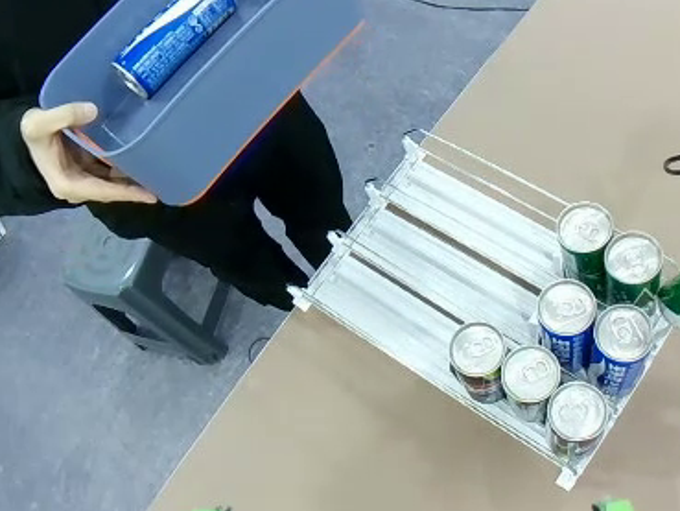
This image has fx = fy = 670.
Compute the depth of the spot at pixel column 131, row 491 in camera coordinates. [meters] 1.73 meters.
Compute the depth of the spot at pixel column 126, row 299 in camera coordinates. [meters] 1.51 meters.
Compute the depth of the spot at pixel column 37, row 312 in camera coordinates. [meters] 2.09 meters.
